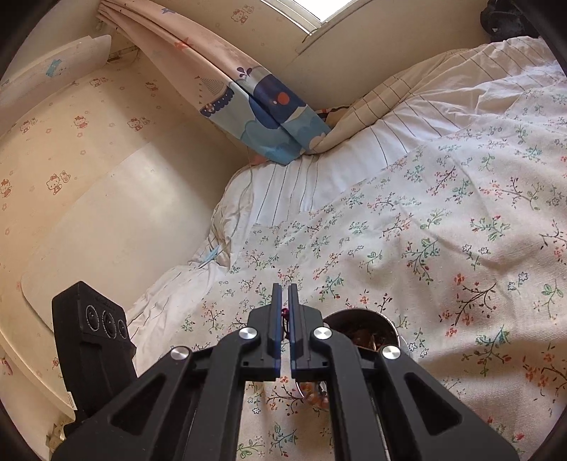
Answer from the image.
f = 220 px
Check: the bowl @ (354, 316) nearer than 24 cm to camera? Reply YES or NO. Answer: YES.
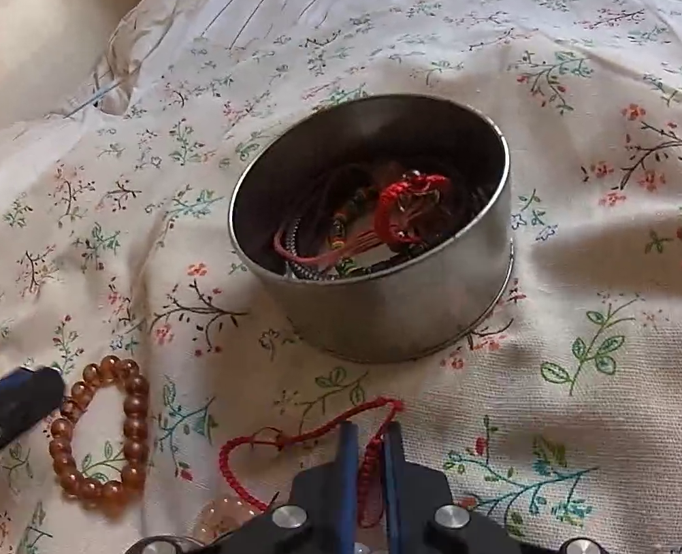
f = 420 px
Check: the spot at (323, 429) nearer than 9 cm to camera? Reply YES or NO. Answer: NO.
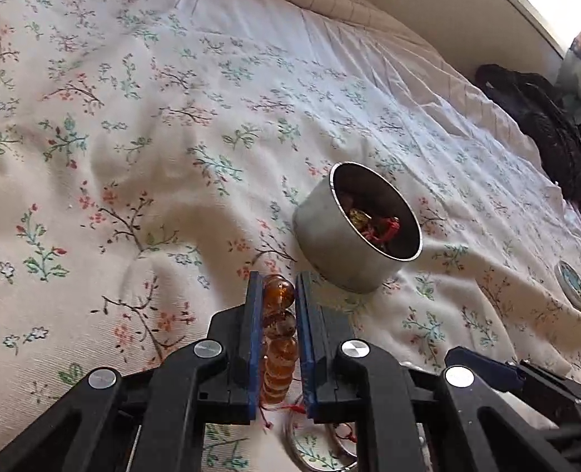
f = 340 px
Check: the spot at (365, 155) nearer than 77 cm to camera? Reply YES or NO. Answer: YES.
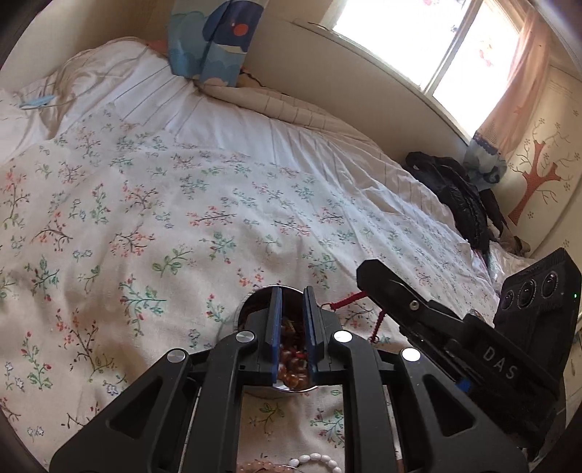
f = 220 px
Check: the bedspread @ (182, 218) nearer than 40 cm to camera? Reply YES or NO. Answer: YES.
